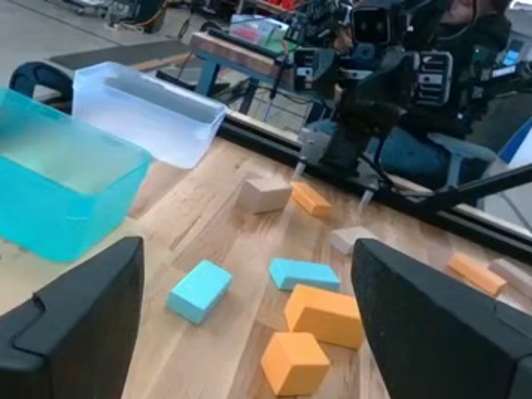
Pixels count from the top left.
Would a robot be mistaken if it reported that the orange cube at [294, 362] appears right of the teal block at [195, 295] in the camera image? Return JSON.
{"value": "no"}
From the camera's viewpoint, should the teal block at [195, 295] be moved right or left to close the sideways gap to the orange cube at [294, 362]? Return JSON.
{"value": "right"}
